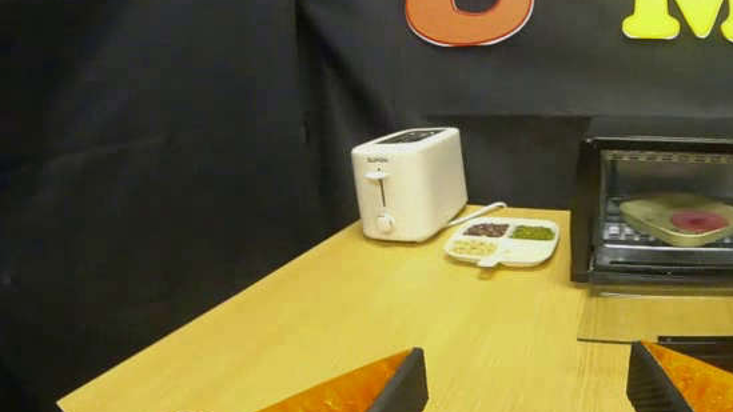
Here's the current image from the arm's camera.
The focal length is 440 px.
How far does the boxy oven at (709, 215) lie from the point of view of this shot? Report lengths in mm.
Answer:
Looks like 381 millimeters.
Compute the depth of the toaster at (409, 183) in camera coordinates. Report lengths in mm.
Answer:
583 millimeters from the camera.
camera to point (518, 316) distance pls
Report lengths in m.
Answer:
Close to 0.399 meters.
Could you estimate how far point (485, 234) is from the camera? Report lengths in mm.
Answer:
Depth: 581 millimeters.
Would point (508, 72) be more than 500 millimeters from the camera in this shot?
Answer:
yes
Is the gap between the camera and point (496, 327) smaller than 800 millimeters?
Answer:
yes
